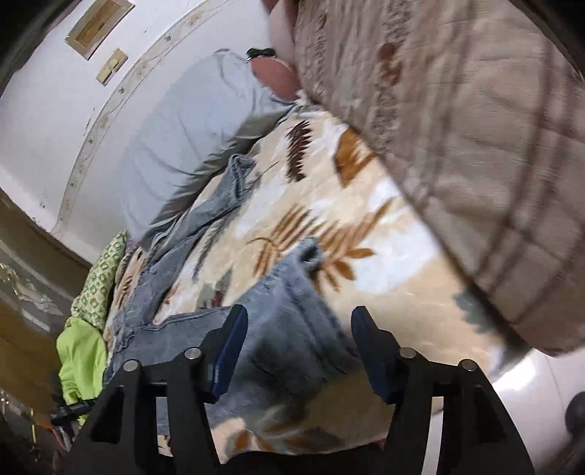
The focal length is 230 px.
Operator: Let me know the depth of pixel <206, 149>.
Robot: 50.0 centimetres
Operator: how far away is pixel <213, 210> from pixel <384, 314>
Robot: 36.6 centimetres
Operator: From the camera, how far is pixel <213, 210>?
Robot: 41.3 centimetres
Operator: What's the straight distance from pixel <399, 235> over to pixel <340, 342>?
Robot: 9.8 centimetres
